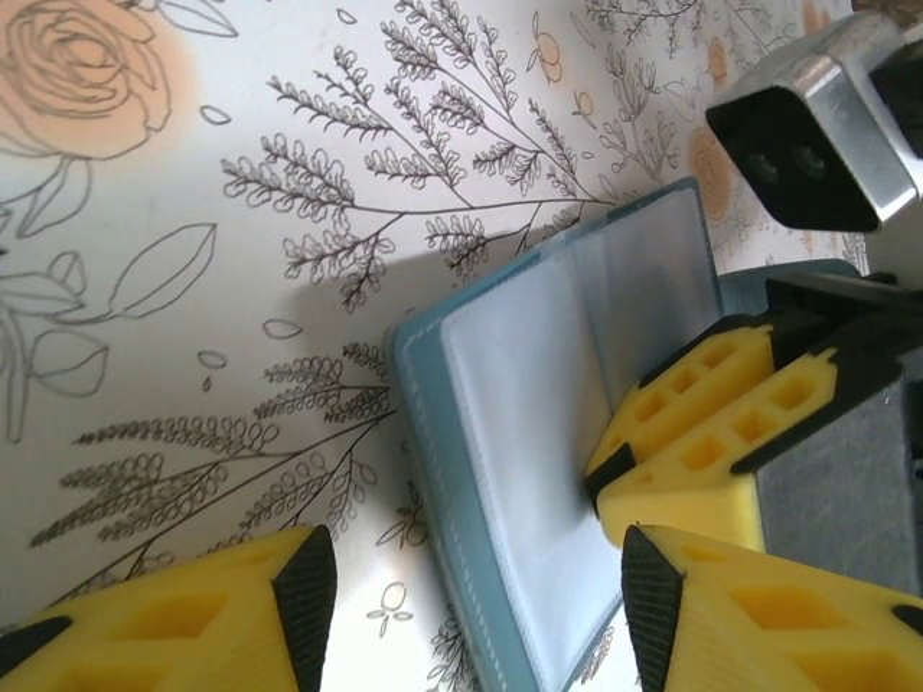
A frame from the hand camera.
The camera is 9.4 centimetres above the table.
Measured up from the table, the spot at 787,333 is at 4.6 centimetres.
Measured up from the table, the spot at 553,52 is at 0.0 centimetres.
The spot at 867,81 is 7.2 centimetres above the table.
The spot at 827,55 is 6.7 centimetres above the table.
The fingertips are 2.6 centimetres off the table.
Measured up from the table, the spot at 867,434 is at 6.8 centimetres.
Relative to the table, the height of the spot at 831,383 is 6.2 centimetres.
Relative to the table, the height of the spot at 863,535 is 6.6 centimetres.
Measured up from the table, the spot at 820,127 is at 6.4 centimetres.
